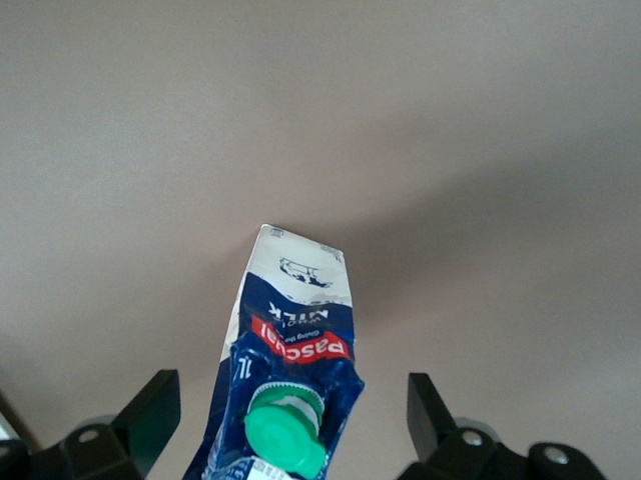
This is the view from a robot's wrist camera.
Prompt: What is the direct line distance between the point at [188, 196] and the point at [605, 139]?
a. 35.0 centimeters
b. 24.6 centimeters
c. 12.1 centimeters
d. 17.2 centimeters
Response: a.

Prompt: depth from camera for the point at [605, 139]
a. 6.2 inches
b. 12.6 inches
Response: b.

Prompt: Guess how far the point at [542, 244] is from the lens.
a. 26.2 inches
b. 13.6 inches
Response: b.

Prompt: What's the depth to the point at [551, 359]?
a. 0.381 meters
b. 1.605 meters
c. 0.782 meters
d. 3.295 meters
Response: a.

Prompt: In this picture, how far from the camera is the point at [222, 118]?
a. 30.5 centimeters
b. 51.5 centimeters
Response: a.

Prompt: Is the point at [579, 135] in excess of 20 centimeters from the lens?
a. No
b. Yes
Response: b.

